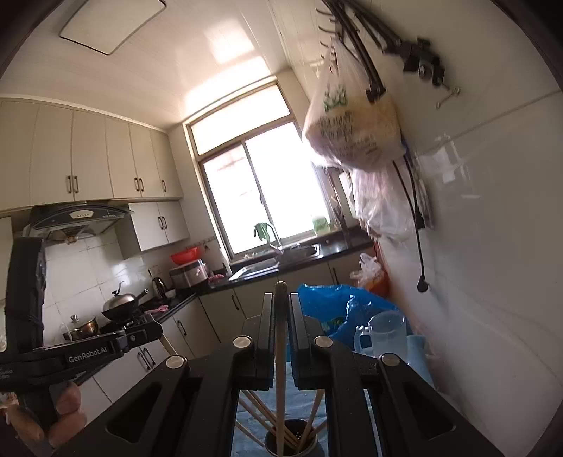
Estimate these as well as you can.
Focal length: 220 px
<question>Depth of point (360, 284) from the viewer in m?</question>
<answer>1.17 metres</answer>
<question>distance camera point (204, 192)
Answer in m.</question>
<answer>2.18 metres</answer>
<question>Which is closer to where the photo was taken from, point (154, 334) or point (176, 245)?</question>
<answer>point (154, 334)</answer>
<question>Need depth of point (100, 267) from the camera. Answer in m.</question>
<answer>1.33 metres</answer>
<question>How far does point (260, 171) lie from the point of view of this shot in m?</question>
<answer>2.09 metres</answer>
